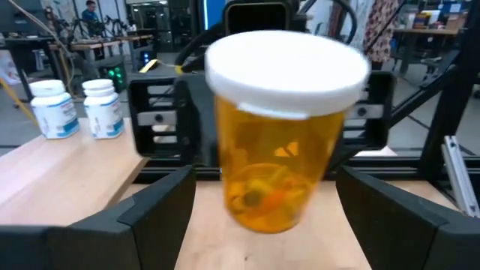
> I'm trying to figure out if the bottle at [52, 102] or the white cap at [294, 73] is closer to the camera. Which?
the white cap
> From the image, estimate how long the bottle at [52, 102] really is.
8.8 cm
